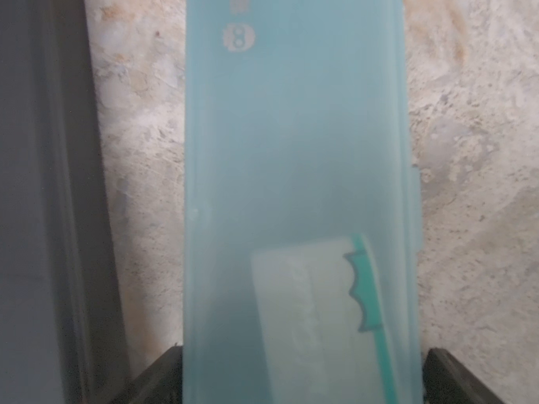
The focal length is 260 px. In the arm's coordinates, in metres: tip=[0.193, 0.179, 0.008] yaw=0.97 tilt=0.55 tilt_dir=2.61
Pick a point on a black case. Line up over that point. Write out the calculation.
Black case: at (35, 360)
Where the gripper would land: (310, 349)
Gap right in the picture ≈ -0.082 m
Gap up in the picture ≈ 0.004 m
Picture right, in the arm's axes = (cos(yaw), sin(yaw)) = (cos(0.97), sin(0.97)) = (0.565, 0.825)
Picture up, in the arm's axes = (-sin(yaw), cos(yaw)) = (-0.825, 0.565)
Move = gap right × picture right + gap up × picture up = -0.082 × (0.565, 0.825) + 0.004 × (-0.825, 0.565) = (-0.050, -0.065) m
New position = tip + move = (0.193, 0.179) + (-0.050, -0.065) = (0.143, 0.114) m
Distance to move = √((-0.050)² + (-0.065)²) = 0.082 m
Lined up before moving (within 0.02 m)? 0.082 ≥ 0.02, so no
